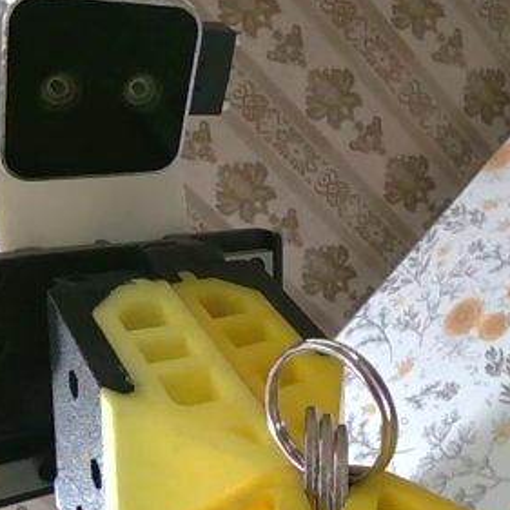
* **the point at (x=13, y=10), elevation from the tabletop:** 382 millimetres.
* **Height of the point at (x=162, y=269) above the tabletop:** 323 millimetres.
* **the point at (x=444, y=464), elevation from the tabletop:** 0 millimetres.
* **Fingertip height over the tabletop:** 308 millimetres.
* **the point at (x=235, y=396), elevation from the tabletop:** 311 millimetres.
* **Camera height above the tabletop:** 368 millimetres.
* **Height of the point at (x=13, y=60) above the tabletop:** 376 millimetres.
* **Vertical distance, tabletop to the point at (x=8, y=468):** 316 millimetres.
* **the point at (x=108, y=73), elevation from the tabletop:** 361 millimetres.
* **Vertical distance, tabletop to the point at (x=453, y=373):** 0 millimetres.
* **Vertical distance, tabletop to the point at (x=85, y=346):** 332 millimetres.
